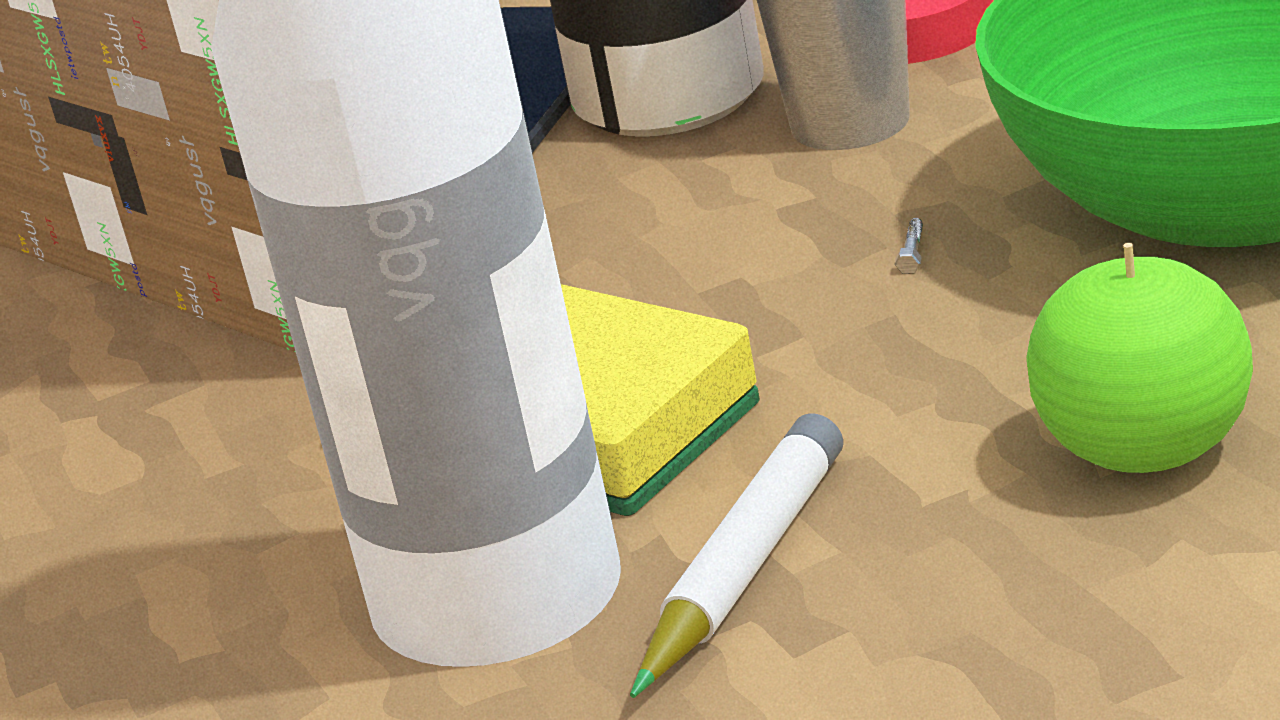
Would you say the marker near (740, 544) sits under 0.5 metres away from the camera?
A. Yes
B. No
B
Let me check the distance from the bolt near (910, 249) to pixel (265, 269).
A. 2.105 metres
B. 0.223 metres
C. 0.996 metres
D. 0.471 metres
B
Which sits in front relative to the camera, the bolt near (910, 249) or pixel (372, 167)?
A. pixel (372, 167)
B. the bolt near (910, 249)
A
